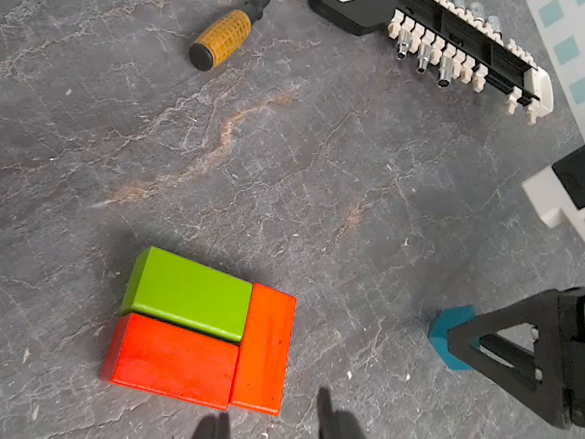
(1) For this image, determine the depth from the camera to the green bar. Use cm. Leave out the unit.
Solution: 23.1
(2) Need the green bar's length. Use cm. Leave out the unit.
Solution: 6.3
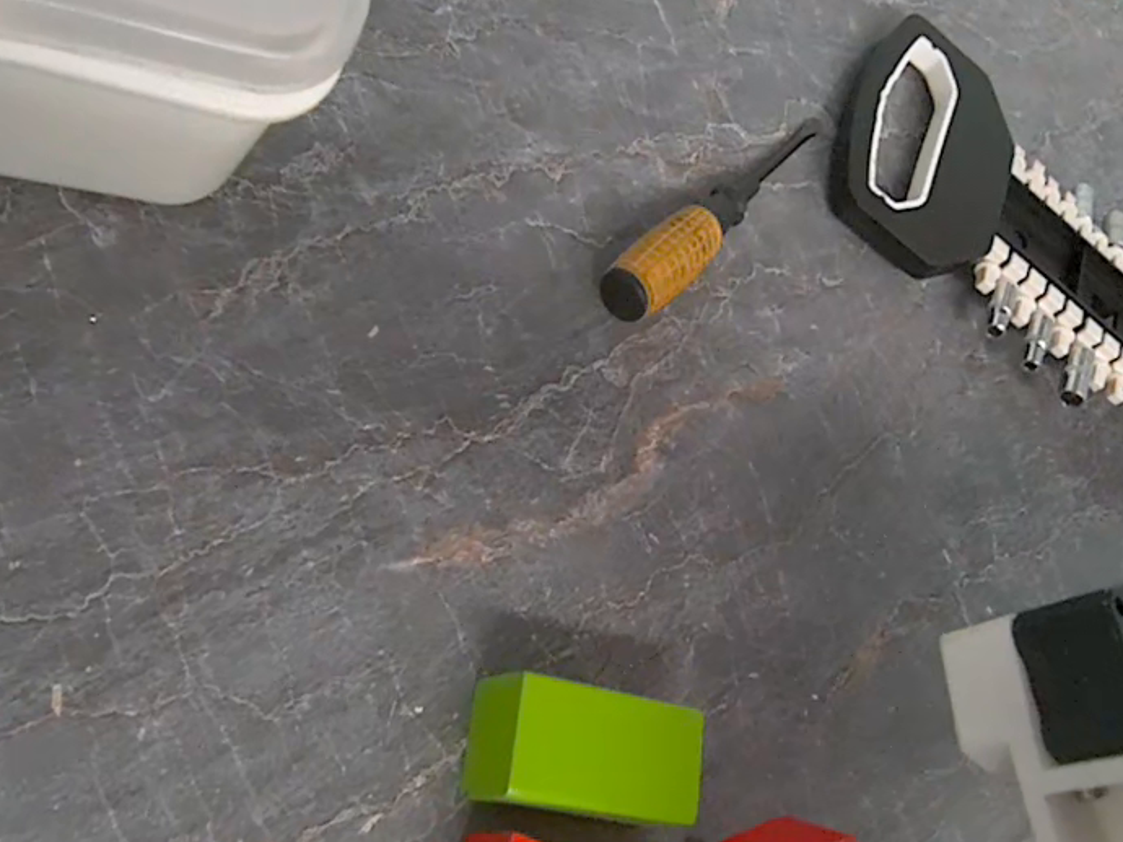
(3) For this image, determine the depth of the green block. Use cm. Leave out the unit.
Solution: 28.8
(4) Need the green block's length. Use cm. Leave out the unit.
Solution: 6.5
